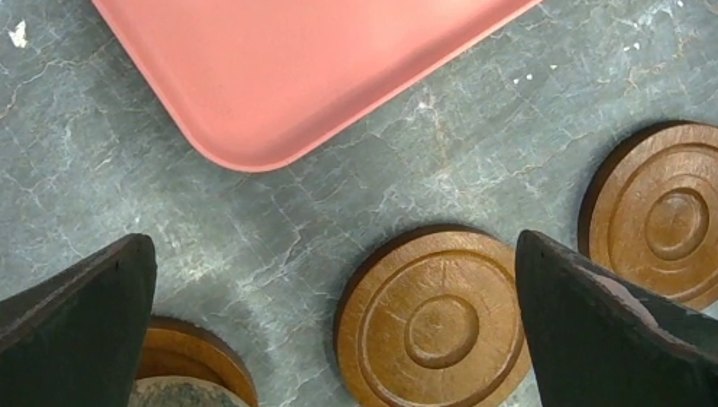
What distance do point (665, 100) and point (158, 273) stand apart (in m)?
0.27

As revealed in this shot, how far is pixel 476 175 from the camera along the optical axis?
313 millimetres

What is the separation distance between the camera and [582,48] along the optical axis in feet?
1.01

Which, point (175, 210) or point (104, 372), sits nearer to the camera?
point (104, 372)

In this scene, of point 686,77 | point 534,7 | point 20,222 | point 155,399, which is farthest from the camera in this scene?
point 686,77

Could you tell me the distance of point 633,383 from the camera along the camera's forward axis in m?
0.09

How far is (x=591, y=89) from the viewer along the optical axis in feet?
1.04

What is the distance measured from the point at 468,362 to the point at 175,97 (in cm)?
19.7

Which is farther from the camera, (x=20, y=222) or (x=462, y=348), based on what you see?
(x=462, y=348)

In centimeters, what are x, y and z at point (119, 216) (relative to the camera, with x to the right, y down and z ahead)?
(-10.7, 0.6, 27.5)

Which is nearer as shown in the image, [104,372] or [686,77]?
[104,372]

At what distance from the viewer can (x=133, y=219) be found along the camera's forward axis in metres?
0.28

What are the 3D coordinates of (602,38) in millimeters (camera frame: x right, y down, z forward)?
(121, -82, 310)

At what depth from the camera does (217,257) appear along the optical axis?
291mm

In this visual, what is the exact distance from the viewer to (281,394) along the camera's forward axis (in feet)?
1.04

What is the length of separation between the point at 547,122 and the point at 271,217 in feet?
0.48

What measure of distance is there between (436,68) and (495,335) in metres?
0.14

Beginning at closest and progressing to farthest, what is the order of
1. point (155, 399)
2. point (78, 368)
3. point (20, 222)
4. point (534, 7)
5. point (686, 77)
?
point (78, 368)
point (155, 399)
point (20, 222)
point (534, 7)
point (686, 77)

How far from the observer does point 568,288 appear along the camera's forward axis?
0.12 m

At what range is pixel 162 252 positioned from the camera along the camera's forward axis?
0.28 meters

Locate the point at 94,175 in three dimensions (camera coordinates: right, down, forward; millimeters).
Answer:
(-115, -12, 268)

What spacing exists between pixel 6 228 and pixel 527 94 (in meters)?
0.25

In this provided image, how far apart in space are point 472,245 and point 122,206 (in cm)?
16.5
